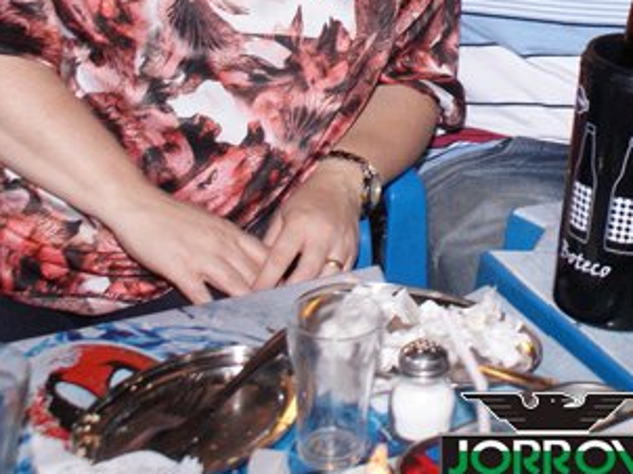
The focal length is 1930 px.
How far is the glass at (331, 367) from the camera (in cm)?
130.0
